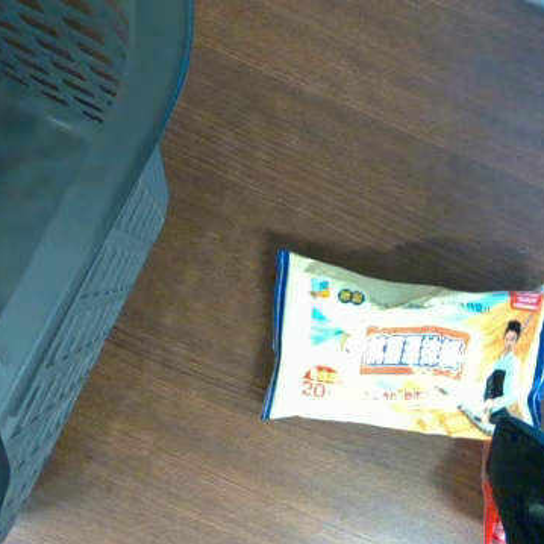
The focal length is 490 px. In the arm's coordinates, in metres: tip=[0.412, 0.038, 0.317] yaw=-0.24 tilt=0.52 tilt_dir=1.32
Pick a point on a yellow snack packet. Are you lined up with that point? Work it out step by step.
Yellow snack packet: pixel (409, 356)
Spot straight below the gripper: (248, 337)
Gap right in the image ≈ 0.125 m
Gap up in the image ≈ -0.012 m
Image right, in the arm's axes = (cos(yaw), sin(yaw)) = (cos(-0.24), sin(-0.24)) = (0.971, -0.238)
Image up, in the arm's axes = (-sin(yaw), cos(yaw)) = (0.238, 0.971)
Move = gap right × image right + gap up × image up = 0.125 × (0.971, -0.238) + (-0.012) × (0.238, 0.971) = (0.119, -0.041) m
Goal = tip + move = (0.412, 0.038) + (0.119, -0.041) = (0.531, -0.003) m
Distance to move = √(0.119² + (-0.041)²) = 0.126 m
Lined up (within 0.02 m)? 0.126 ≥ 0.02, so no
